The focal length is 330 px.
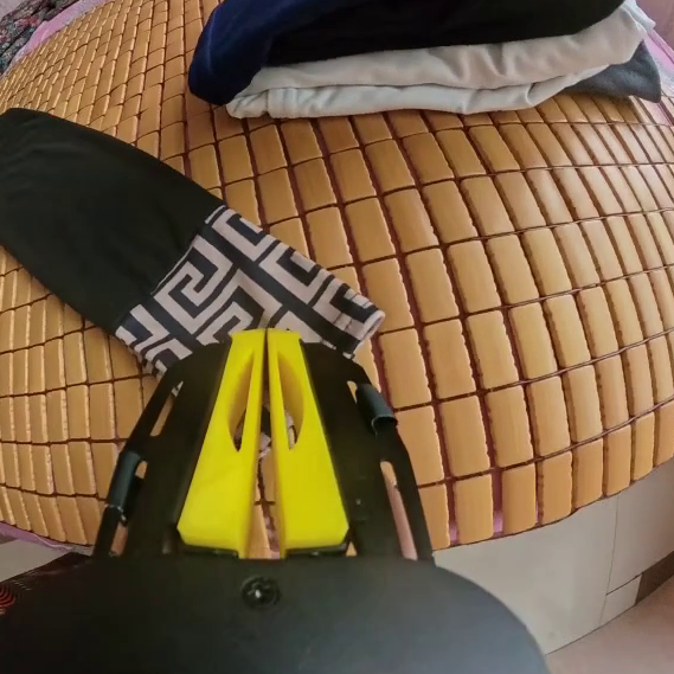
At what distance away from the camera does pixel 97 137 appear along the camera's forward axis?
8.06 inches

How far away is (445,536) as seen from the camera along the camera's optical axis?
14.6cm

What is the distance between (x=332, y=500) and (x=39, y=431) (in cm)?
23.5

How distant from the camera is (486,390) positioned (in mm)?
157

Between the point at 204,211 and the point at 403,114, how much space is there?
142mm

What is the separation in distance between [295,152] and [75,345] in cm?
19.6

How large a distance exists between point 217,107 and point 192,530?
0.860ft

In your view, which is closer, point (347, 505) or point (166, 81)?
point (347, 505)

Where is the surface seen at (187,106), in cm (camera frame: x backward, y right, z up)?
(-20.3, -10.8, 18.3)

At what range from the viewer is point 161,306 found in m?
0.17

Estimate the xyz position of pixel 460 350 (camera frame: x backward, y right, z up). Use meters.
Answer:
(-0.160, 0.061, -0.006)

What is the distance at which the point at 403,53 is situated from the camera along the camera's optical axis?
0.16 meters

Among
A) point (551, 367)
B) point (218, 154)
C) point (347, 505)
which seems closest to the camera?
point (347, 505)

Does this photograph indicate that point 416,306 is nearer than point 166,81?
Yes

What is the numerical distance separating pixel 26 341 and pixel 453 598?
294 mm

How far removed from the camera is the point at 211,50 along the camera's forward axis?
5.34 inches

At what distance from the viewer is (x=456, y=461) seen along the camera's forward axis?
0.15 meters

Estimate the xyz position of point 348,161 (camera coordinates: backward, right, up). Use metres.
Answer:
(-0.183, 0.011, 0.103)

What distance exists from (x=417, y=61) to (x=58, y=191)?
0.956ft

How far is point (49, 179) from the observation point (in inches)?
7.90

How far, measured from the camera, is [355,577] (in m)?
0.05

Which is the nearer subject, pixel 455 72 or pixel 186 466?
pixel 186 466

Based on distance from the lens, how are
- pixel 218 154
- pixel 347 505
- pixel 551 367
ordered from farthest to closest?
pixel 218 154
pixel 551 367
pixel 347 505
